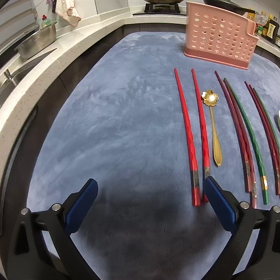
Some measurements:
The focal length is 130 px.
the surface at (214, 80) observed depth: 0.208 meters
depth to the gold spoon @ (212, 127): 0.160 meters
the blue cloth @ (117, 129) camera distance: 0.176 meters
more distant: the surface at (41, 97) or the red chopsticks @ (189, 138): The surface at (41, 97)
closest between the surface at (219, 174) and the surface at (88, 137): The surface at (219, 174)
foreground pick, the surface at (197, 211) vs the surface at (194, 167): The surface at (197, 211)
the surface at (89, 128) z-depth: 0.185 meters
dist the gold spoon @ (212, 127) to the red chopsticks @ (189, 138): 0.042 meters
